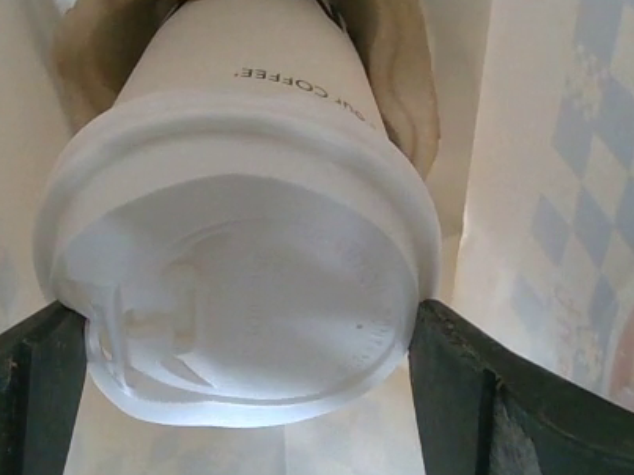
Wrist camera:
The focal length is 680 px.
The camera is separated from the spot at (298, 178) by 12.5 cm.
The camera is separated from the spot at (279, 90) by 13.4 cm.
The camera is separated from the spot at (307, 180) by 12.6 cm.
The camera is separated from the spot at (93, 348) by 14.1 cm.
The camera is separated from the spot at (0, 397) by 9.8 cm.
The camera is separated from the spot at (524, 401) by 8.7 cm.
